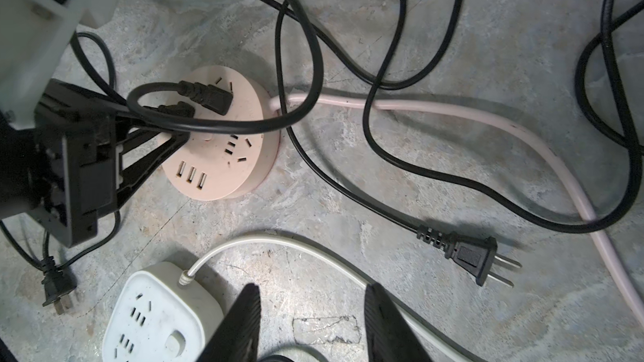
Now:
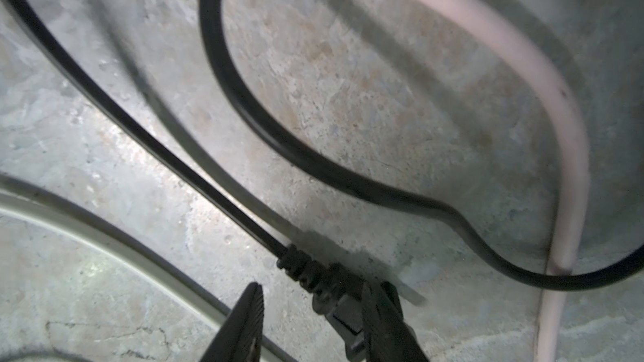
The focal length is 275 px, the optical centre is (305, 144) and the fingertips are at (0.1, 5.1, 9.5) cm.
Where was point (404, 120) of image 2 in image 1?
[453, 160]
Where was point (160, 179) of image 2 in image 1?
[346, 217]
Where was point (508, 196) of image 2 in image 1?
[530, 185]
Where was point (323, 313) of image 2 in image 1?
[450, 257]
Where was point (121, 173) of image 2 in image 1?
[328, 217]
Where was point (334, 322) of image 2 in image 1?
[459, 261]
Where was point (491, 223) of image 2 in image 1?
[530, 203]
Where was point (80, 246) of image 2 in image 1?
[311, 262]
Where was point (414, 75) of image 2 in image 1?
[450, 139]
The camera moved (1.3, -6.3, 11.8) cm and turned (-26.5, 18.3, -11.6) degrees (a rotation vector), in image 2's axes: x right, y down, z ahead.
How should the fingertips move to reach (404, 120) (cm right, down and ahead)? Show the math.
In image 1: (453, 160)
Lens distortion: small
Corrected for the turn = (453, 160) rotated by (26.5, -18.3, 11.6) degrees = (365, 52)
Disparity in y = 52 − 120 = -68 px
Pixels from centre = 52 − 144 = -92 px
Depth = (focal length × move down − pixels from centre × move ahead) / disparity = (275 × (-6.3) − (-92) × 11.8) / (-68) = (-1732.5 − (-1085.6)) / (-68) = -646.9 / (-68) = 9.5 cm
Right of the camera = (x − centre x) × depth / focal length = (404 − 305) × 9.5 / 275 = 3.4 cm
Down from the camera = (y − centre y) × depth / focal length = (120 − 144) × 9.5 / 275 = -0.8 cm
From the fingertips = (right, down, depth) − fingertips = (3.4, -0.8, 9.5) − (0.1, 5.1, 9.5) = (3.3, -5.9, 0.0) cm
Between the fingers? no
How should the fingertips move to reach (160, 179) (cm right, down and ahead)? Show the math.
In image 1: (346, 217)
Lens distortion: small
Corrected for the turn = (346, 217) rotated by (26.5, -18.3, 11.6) degrees = (254, 85)
Disparity in x = 254 − 160 = 94 px
Pixels from centre = 254 − 305 = -51 px
Depth = (focal length × move right − pixels from centre × move ahead) / disparity = (275 × 1.3 − (-51) × 11.8) / 94 = (357.5 − (-601.8)) / 94 = 959.3 / 94 = 10.2 cm
Right of the camera = (x − centre x) × depth / focal length = (160 − 305) × 10.2 / 275 = -5.4 cm
Down from the camera = (y − centre y) × depth / focal length = (179 − 144) × 10.2 / 275 = 1.3 cm
From the fingertips = (right, down, depth) − fingertips = (-5.4, 1.3, 10.2) − (0.1, 5.1, 9.5) = (-5.5, -3.8, 0.7) cm
Between the fingers? no
